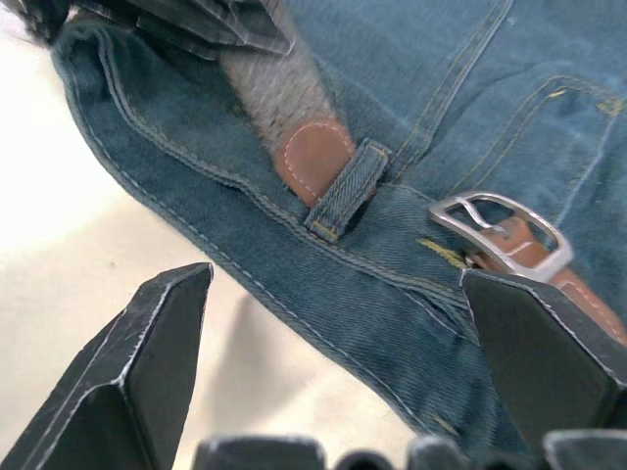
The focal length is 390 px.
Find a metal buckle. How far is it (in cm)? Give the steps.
Position in the image: (555, 261)
Edge pixels: (456, 195), (559, 270)
Size in the image = sqrt((559 - 456)^2 + (270 - 195)^2) = 127 px
True size ≈ 3.8 cm
Distance from the camera = focal length * true size / size in the image = 390 * 3.8 / 127 = 11.7 cm
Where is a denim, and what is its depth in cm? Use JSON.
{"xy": [491, 95], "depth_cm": 17.5}
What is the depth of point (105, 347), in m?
0.064
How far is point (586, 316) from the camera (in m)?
0.070
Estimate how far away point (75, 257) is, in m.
0.125
